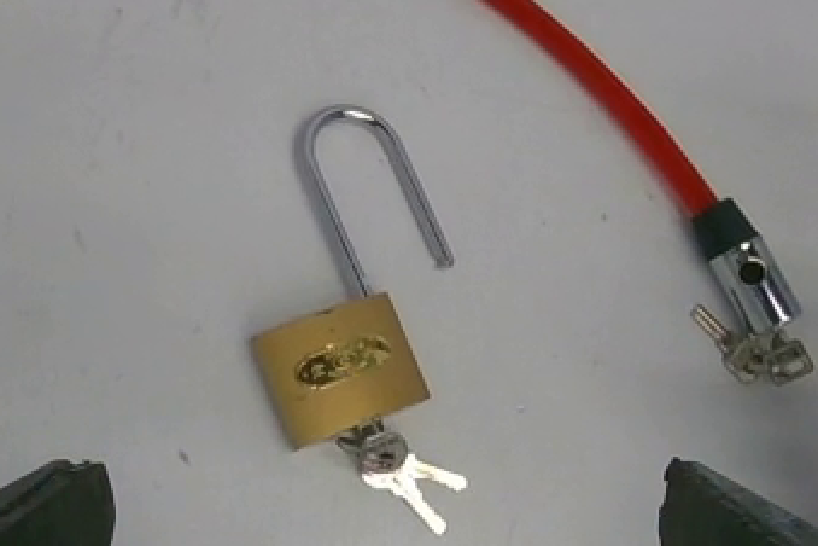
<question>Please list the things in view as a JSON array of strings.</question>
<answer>["brass padlock", "keys in the padlock", "red cable lock", "keys in the cable lock", "dark gripper fingers", "light grey surface"]</answer>
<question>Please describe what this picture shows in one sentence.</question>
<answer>A brass padlock with a long silver shackle and keys in its keyhole lies on a light grey surface beside the end of a red cable lock with its own keys, while two dark gripper fingers appear at the lower corners.</answer>
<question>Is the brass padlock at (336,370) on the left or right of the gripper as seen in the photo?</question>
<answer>I'm going with left.</answer>
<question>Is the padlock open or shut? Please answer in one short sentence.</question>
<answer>The padlock is open.</answer>
